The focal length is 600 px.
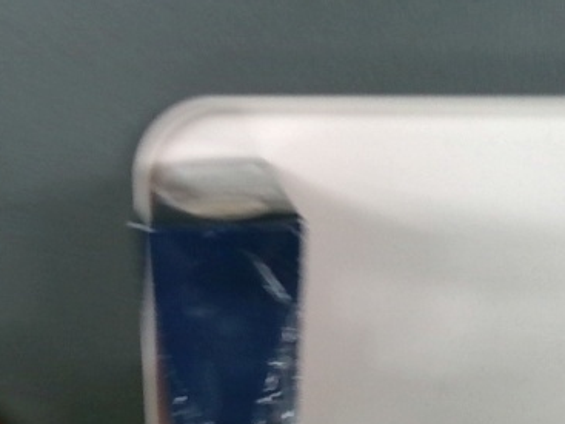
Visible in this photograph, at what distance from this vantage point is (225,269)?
157mm

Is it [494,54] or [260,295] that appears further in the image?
[494,54]

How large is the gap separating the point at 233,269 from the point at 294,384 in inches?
1.63

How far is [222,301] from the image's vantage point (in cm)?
15.7

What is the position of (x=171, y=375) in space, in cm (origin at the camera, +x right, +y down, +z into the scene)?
(-3.1, 4.5, 16.0)

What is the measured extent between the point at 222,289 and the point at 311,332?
0.083m

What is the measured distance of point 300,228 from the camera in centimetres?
16.8

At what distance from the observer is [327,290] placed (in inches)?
8.92

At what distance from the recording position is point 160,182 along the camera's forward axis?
0.215m

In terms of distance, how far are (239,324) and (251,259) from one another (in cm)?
1.8

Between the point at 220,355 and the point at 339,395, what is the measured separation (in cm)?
9.7

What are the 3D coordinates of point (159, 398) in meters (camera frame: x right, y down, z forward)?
(-0.051, 0.077, 0.238)

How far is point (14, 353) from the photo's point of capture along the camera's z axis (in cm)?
23.6

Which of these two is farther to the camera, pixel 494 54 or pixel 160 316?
pixel 494 54

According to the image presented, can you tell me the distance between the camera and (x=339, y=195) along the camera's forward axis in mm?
223

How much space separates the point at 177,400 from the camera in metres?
0.160
